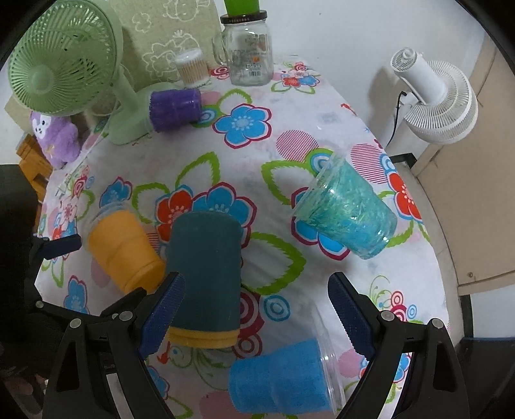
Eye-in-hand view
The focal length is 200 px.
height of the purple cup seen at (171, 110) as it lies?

Approximately 0.065 m

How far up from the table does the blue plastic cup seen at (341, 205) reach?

Approximately 0.072 m

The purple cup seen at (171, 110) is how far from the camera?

Approximately 0.225 m

